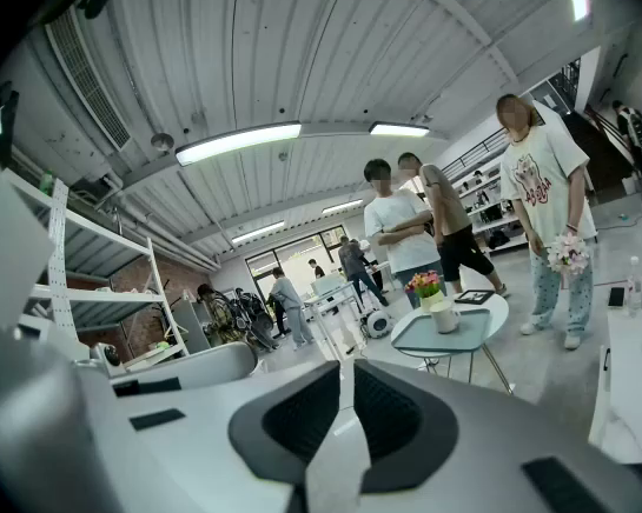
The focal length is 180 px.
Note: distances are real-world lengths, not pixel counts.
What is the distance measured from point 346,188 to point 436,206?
3.32 m

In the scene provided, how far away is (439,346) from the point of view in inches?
17.38

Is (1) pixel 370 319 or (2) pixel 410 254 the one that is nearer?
(2) pixel 410 254

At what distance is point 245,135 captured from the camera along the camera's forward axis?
4.820 ft

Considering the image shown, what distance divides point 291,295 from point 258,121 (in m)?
2.52

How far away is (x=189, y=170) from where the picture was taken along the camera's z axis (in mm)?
1922

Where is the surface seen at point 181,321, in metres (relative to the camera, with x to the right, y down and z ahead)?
(-1.731, 0.757, 1.848)

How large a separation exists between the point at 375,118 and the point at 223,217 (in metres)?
3.19

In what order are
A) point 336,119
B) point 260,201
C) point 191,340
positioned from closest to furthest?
point 191,340 < point 336,119 < point 260,201

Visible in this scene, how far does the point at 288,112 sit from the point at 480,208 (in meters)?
3.67

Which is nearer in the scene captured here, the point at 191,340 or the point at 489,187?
the point at 191,340

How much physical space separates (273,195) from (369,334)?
9.937 feet

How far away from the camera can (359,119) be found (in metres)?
2.23

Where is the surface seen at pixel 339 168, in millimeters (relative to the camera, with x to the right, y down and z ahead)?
(351, -1788, 3443)

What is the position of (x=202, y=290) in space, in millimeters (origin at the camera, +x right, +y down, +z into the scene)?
(-1829, 478, 2478)

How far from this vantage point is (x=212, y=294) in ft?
8.37

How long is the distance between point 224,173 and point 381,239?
2.37m

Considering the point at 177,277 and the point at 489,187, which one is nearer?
the point at 489,187

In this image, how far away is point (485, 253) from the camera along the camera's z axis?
2.55m

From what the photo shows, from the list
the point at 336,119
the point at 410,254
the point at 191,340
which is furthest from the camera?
the point at 336,119

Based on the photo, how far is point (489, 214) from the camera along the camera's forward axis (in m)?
2.63

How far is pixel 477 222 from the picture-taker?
9.571 ft

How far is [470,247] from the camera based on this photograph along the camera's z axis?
4.066 feet
